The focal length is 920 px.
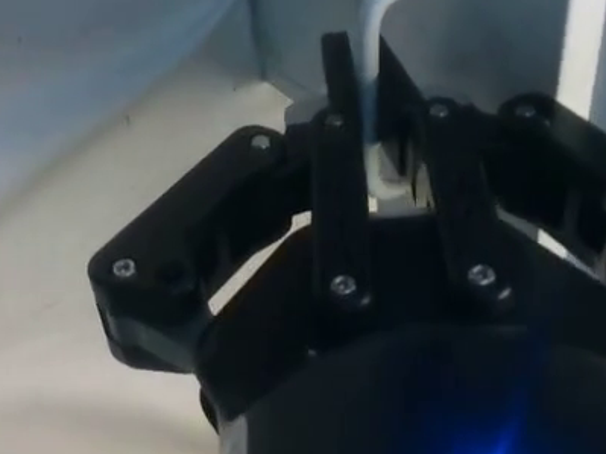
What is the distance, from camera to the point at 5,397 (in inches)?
23.10

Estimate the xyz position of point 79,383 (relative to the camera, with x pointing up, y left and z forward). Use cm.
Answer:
(-10.7, 15.2, 62.3)

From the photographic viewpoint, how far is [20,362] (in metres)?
0.580

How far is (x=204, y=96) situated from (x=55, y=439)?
26.5 centimetres

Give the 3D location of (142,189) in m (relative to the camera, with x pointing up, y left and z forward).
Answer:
(0.024, 0.100, 0.570)

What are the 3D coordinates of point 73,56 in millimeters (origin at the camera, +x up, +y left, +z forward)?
(92, 124, 490)

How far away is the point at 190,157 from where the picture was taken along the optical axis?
58.2 centimetres

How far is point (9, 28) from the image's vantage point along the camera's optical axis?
18.08 inches

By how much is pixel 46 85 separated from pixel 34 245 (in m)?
0.102

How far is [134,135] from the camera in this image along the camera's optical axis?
0.544 m

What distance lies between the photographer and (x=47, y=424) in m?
0.624

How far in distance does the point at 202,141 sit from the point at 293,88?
70 millimetres

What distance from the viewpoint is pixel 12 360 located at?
0.575 metres

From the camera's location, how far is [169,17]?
0.515 meters

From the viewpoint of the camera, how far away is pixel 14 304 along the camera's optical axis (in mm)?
553
